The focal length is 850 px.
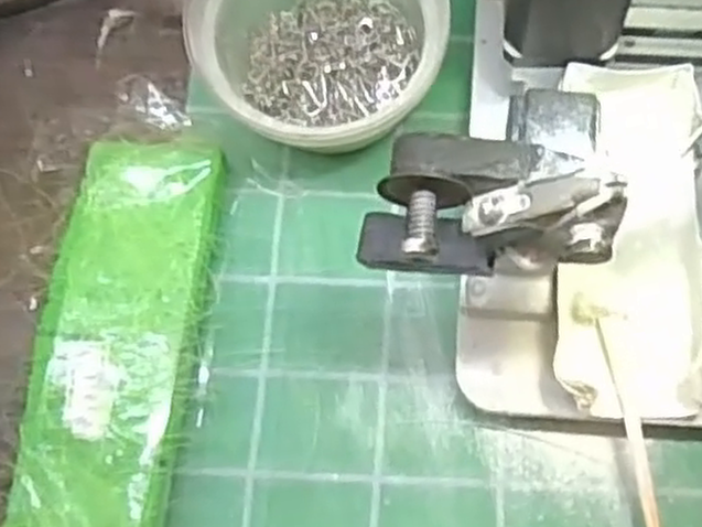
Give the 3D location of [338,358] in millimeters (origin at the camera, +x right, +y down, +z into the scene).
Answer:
(-4, 37, 337)

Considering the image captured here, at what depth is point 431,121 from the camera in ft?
1.199

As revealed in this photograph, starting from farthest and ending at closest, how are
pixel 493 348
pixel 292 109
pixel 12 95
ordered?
pixel 12 95, pixel 292 109, pixel 493 348

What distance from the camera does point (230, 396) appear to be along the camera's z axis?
33.5cm

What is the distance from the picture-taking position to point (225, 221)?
1.164 feet

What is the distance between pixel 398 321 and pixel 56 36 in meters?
0.202

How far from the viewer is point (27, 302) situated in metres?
0.351

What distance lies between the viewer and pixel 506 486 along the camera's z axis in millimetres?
315

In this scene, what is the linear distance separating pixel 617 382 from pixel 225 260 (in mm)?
162

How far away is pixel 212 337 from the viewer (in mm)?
344

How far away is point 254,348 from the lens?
34.0 centimetres

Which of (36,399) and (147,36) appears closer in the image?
(36,399)

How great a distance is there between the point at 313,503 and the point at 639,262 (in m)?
0.153

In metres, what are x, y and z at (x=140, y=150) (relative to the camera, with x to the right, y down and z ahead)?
(-0.085, -0.046, 0.355)

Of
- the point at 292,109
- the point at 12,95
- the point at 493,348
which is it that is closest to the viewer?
the point at 493,348

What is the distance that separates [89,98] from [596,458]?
259 millimetres

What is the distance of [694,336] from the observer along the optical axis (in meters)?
0.298

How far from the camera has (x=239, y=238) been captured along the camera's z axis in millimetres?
353

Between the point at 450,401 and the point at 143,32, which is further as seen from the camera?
the point at 143,32

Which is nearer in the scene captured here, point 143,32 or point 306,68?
point 306,68

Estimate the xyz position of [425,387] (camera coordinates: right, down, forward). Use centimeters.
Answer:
(3.0, 4.8, 33.1)

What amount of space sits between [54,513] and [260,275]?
0.373 feet

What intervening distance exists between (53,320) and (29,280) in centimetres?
2.7
